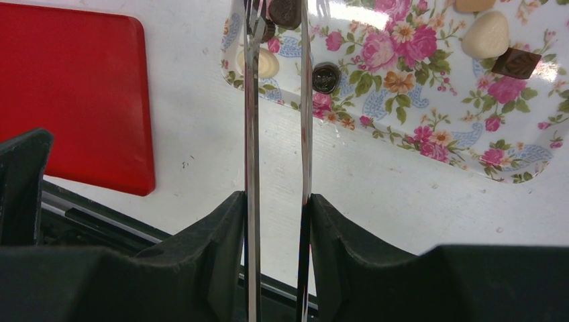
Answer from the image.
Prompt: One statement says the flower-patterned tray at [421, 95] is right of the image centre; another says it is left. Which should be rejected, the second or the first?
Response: the second

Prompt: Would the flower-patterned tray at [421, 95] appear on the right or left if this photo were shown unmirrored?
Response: right

